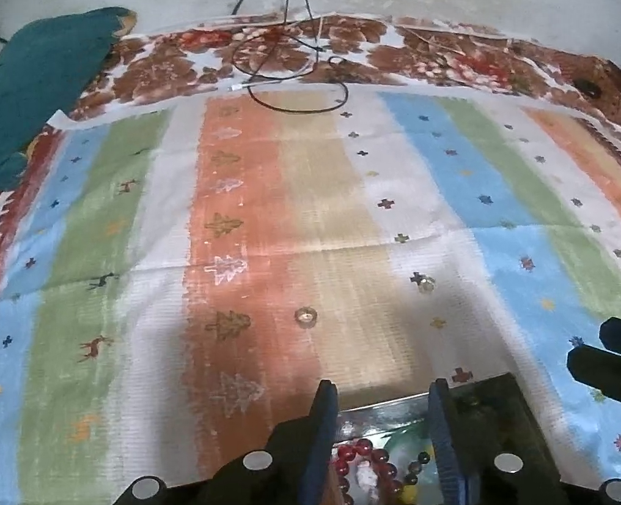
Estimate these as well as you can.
Depth-wise, how much farther is the spot at pixel (411, 60) than the spot at pixel (500, 363) in centimetres? Number only. Answer: 49.7
the spot at pixel (618, 194) or the spot at pixel (508, 300) nearer to camera Answer: spot at pixel (508, 300)
What's the distance from my viewpoint to the spot at pixel (113, 159) in centimetres? Number only. Answer: 51.8
